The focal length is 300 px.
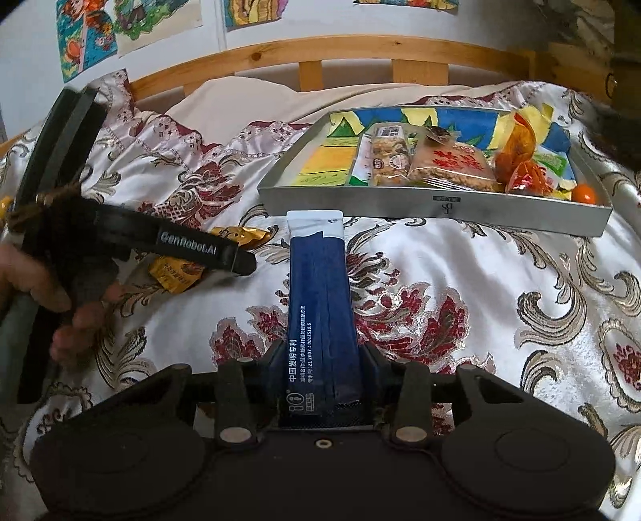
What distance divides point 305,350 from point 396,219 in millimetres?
175

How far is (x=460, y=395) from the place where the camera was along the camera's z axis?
0.076 metres

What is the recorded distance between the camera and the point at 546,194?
21.9 cm

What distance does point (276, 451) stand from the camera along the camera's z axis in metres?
0.052

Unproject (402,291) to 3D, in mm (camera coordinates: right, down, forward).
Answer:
(49, 9, 184)

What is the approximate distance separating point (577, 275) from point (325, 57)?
1.879 feet

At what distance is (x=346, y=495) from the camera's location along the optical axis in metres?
0.041

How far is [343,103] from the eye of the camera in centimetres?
46.4

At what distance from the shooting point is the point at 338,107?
1.516ft

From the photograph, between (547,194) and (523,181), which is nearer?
(523,181)

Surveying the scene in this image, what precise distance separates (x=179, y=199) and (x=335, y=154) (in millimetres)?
217

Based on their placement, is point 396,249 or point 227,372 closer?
point 227,372

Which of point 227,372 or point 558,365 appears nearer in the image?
point 227,372

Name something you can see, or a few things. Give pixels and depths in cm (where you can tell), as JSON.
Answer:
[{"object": "wooden headboard", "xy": [320, 52], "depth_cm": 47.9}, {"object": "wall", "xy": [167, 55], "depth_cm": 50.3}, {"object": "metal tray", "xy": [436, 209], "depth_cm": 24.3}, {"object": "small orange ball", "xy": [583, 193]}]

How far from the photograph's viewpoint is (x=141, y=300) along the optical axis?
0.653 feet

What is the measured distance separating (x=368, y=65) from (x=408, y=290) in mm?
541

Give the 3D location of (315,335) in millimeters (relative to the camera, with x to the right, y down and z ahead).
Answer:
(-4, 26, 135)

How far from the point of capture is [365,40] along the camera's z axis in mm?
456
